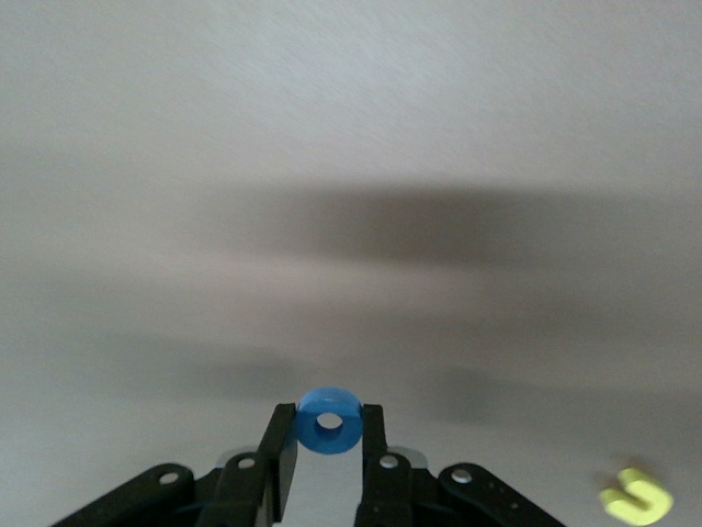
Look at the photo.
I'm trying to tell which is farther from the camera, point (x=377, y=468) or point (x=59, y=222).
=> Point (x=59, y=222) is deeper.
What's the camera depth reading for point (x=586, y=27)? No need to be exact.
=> Point (x=586, y=27) sits about 6 inches away.
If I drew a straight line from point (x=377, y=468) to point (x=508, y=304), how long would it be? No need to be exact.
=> I get 4 inches.
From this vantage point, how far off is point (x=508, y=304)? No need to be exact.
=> The camera is 7 inches from point (x=508, y=304).
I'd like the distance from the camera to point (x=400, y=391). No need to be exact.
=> Close to 8 inches.
